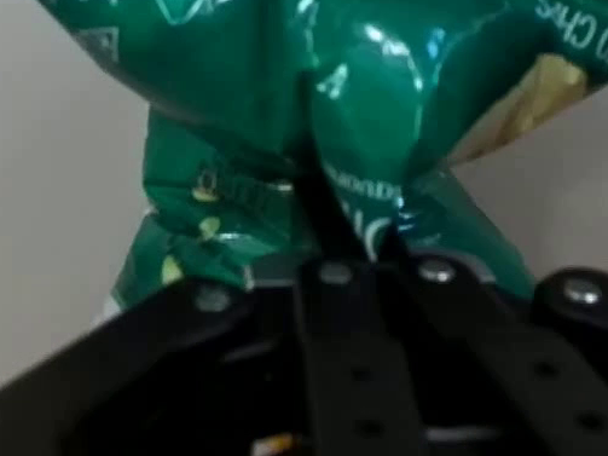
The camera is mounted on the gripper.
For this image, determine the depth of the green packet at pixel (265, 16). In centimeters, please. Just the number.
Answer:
13.3
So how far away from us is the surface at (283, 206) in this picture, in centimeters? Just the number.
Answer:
15.5
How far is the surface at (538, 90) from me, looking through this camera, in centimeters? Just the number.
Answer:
14.8
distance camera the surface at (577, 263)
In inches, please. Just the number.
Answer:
9.8
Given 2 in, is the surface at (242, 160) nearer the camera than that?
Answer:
no
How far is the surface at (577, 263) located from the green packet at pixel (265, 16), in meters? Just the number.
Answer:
0.146
